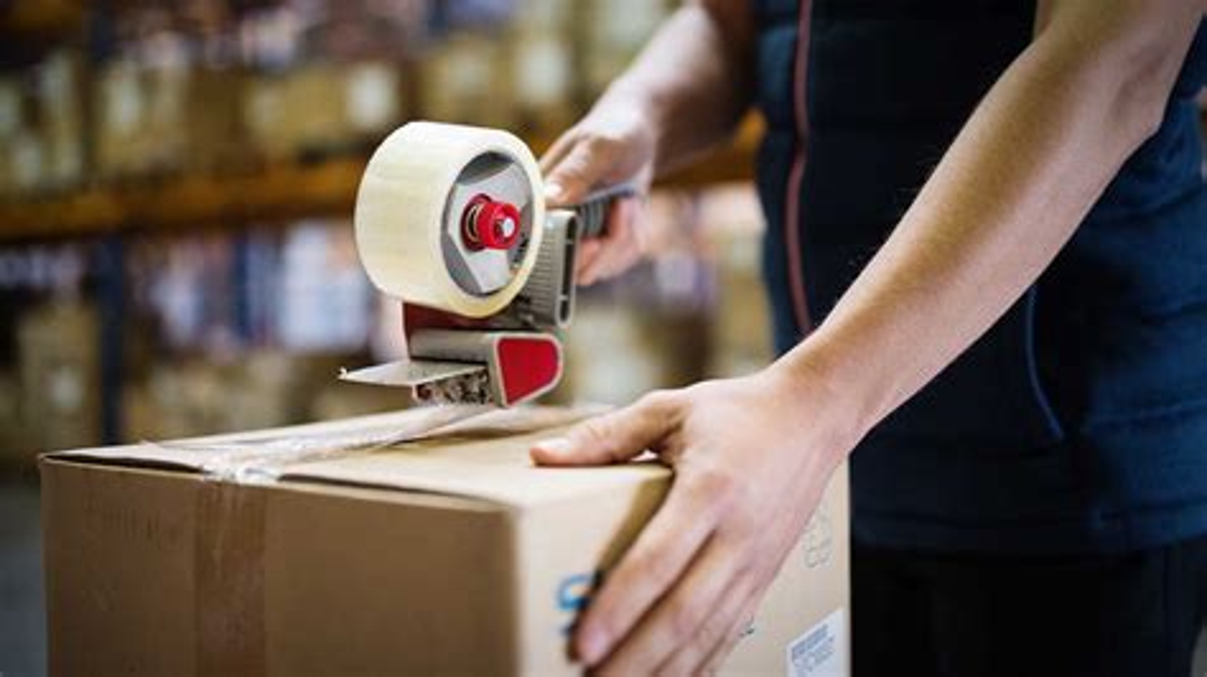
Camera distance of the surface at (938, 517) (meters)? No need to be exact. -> roughly 1.09 m
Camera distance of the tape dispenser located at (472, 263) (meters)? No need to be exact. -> roughly 0.97 m
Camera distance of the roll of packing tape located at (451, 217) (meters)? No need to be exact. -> roughly 0.95 m
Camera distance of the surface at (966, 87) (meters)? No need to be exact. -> roughly 1.10 m
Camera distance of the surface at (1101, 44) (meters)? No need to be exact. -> roughly 0.91 m
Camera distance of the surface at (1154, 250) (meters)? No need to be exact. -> roughly 1.06 m
